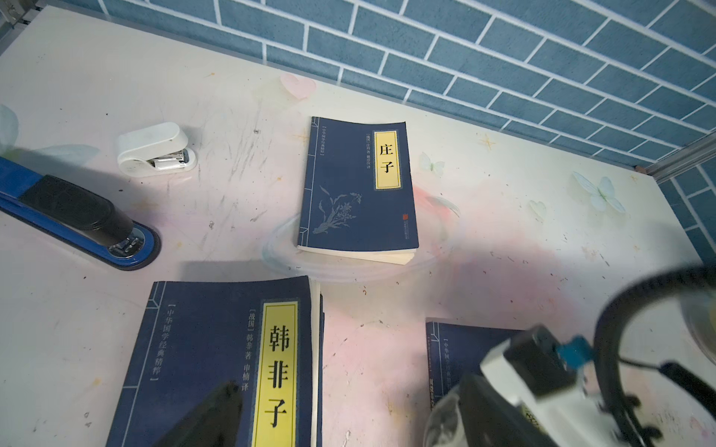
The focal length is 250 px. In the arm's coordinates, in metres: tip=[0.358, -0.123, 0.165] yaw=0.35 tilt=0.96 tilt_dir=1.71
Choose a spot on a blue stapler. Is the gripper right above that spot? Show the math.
Blue stapler: at (98, 227)
Going straight down, the gripper lands at: (315, 376)
Offset right in the picture ≈ -0.160 m
Offset up in the picture ≈ 0.090 m
Picture right, in the arm's axes = (cos(yaw), sin(yaw)) = (cos(0.35), sin(0.35)) = (0.939, 0.343)
Picture up, in the arm's axes = (-sin(yaw), cos(yaw)) = (-0.343, 0.939)
Move = offset right × picture right + offset up × picture up = -0.160 × (0.939, 0.343) + 0.090 × (-0.343, 0.939) = (-0.181, 0.030) m
Goal = tip + move = (0.358, -0.123) + (-0.181, 0.030) = (0.177, -0.093) m
Length of the move = √((-0.181)² + 0.030²) = 0.183 m
Lined up (within 0.02 m)? 0.183 ≥ 0.02, so no
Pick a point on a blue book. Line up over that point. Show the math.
Blue book: at (458, 345)
Going straight down, the gripper lands at: (315, 376)
Offset right in the picture ≈ 0.167 m
Offset up in the picture ≈ 0.025 m
Picture right, in the arm's axes = (cos(yaw), sin(yaw)) = (cos(0.35), sin(0.35)) = (0.939, 0.343)
Picture up, in the arm's axes = (-sin(yaw), cos(yaw)) = (-0.343, 0.939)
Move = offset right × picture right + offset up × picture up = 0.167 × (0.939, 0.343) + 0.025 × (-0.343, 0.939) = (0.148, 0.081) m
Goal = tip + move = (0.358, -0.123) + (0.148, 0.081) = (0.506, -0.042) m
Length of the move = √(0.148² + 0.081²) = 0.169 m
Lined up already (within 0.02 m)? 0.169 ≥ 0.02, so no
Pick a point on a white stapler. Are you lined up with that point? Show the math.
White stapler: at (153, 151)
Going straight down, the gripper lands at: (315, 376)
Offset right in the picture ≈ -0.161 m
Offset up in the picture ≈ 0.181 m
Picture right, in the arm's axes = (cos(yaw), sin(yaw)) = (cos(0.35), sin(0.35)) = (0.939, 0.343)
Picture up, in the arm's axes = (-sin(yaw), cos(yaw)) = (-0.343, 0.939)
Move = offset right × picture right + offset up × picture up = -0.161 × (0.939, 0.343) + 0.181 × (-0.343, 0.939) = (-0.213, 0.115) m
Goal = tip + move = (0.358, -0.123) + (-0.213, 0.115) = (0.145, -0.008) m
Length of the move = √((-0.213)² + 0.115²) = 0.242 m
Lined up (within 0.02 m)? 0.242 ≥ 0.02, so no
